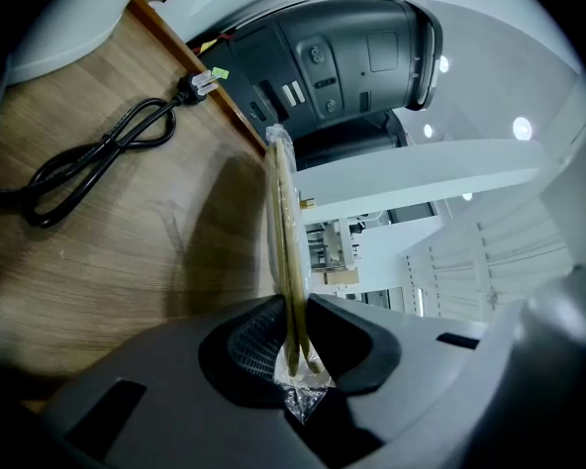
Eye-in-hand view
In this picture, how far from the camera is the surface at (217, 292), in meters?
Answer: 0.13 meters
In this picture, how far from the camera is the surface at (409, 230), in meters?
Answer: 3.80 meters
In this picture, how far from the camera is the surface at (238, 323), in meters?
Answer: 0.07 meters
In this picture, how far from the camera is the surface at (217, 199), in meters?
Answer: 0.15 meters
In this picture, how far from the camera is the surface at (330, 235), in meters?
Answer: 1.01 meters
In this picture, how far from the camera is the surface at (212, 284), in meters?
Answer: 0.13 meters
